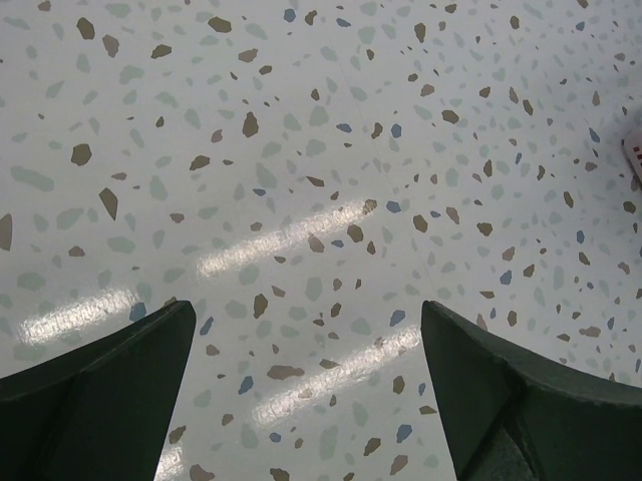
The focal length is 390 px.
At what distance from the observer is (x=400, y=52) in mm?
420

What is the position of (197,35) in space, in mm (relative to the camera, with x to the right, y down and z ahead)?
(-120, -192, 356)

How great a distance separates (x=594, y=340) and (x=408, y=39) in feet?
1.289

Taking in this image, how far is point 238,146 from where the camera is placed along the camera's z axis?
35.0cm

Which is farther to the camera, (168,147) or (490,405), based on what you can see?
(168,147)

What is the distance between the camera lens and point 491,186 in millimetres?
425

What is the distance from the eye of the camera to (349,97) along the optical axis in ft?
1.286

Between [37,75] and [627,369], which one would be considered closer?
[37,75]

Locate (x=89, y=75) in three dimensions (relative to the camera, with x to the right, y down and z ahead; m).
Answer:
(-0.199, -0.141, 0.323)

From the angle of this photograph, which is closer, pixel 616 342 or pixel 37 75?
pixel 37 75

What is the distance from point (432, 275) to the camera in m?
0.387

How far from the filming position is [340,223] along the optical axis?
36.7 cm

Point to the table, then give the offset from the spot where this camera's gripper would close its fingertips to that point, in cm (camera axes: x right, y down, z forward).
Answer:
(301,180), offset (-1.6, -8.3, 21.5)

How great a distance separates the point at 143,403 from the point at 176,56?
33.2cm

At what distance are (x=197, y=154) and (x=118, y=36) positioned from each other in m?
0.123

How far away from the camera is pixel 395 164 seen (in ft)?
1.295

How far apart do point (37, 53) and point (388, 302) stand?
0.364 meters

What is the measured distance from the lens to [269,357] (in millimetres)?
328
